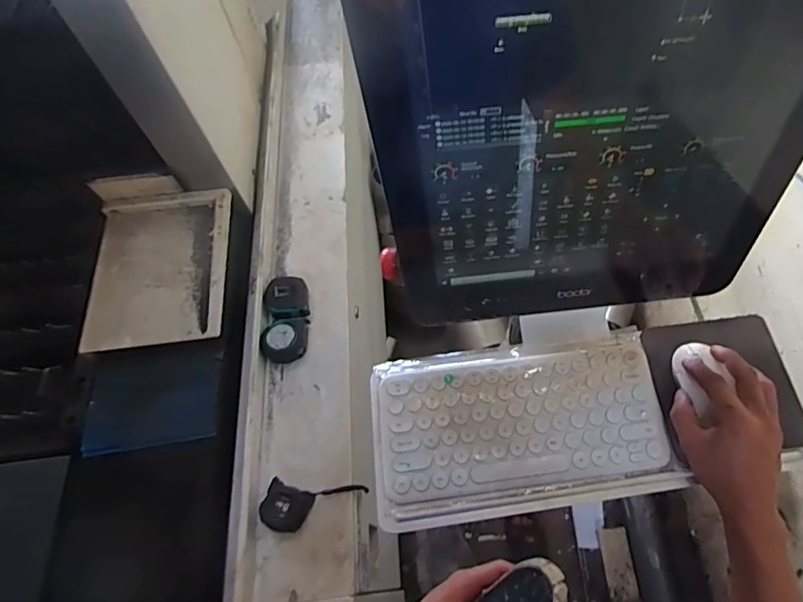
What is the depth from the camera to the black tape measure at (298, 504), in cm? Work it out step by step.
Opposite edges: (269, 482), (368, 492)
Real size across the view ≈ 14.9 cm
Apparent size = √((368 − 269)² + (492 − 482)²) = 100 px
Focal length ≈ 520 px
Distance = focal length × real size / apparent size = 520 × 14.9 / 100 = 77.5 cm
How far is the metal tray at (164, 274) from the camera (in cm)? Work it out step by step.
Opposite edges: (155, 174), (155, 345)
Real size across the view ≈ 30.1 cm
Apparent size = 345 − 174 = 171 px
Distance = focal length × real size / apparent size = 520 × 30.1 / 171 = 91.5 cm
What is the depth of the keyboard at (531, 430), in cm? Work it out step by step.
Opposite edges: (374, 454), (662, 409)
Real size across the view ≈ 29.8 cm
Apparent size = √((662 − 374)² + (454 − 409)²) = 291 px
Distance = focal length × real size / apparent size = 520 × 29.8 / 291 = 53.3 cm
